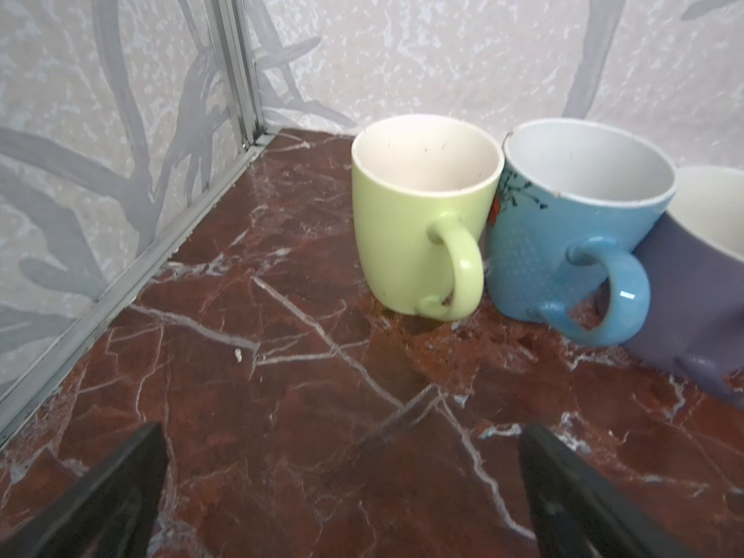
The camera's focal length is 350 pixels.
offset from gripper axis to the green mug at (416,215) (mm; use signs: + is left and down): (-34, -23)
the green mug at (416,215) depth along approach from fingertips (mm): 96
